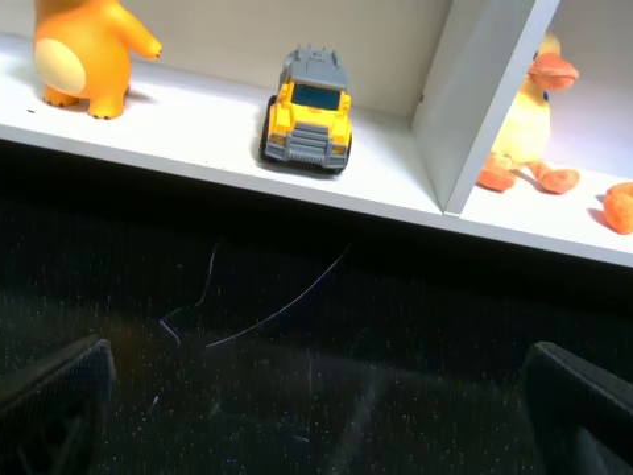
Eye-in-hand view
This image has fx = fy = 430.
The z-distance from the camera to the spot at x=158, y=203 is four hundred five millimetres.
By my estimate, the spot at x=307, y=294 is three hundred forty-eight millimetres from the camera.
The distance from the camera to the spot at x=94, y=405 comes out to ninety-five millimetres.
distance from the spot at x=307, y=294 to the spot at x=94, y=405 is roughly two hundred fifty-seven millimetres
The distance from the camera to the spot at x=561, y=106 comes out to four hundred fourteen millimetres.
In camera coordinates, the spot at x=278, y=165 has a depth of three hundred thirteen millimetres.
The spot at x=86, y=280 is at a depth of three hundred five millimetres.
